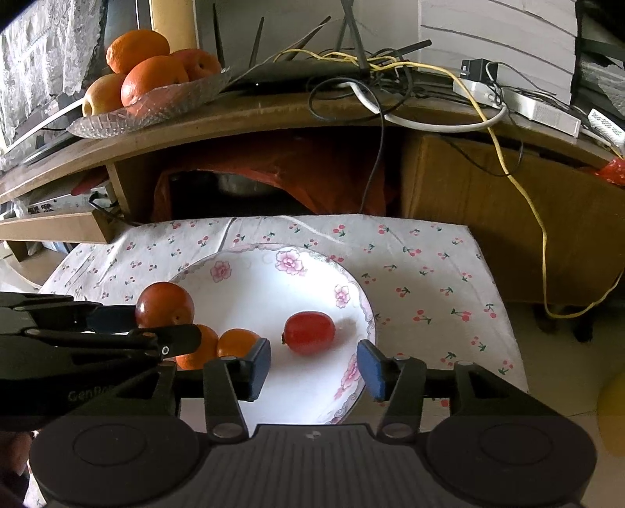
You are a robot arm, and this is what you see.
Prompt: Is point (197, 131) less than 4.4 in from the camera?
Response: no

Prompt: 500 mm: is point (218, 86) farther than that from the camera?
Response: no

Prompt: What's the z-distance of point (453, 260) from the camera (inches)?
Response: Close to 10.6 in.

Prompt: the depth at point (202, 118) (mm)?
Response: Estimated at 260 mm.

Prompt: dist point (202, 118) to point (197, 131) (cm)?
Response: I'd say 1.5 cm.

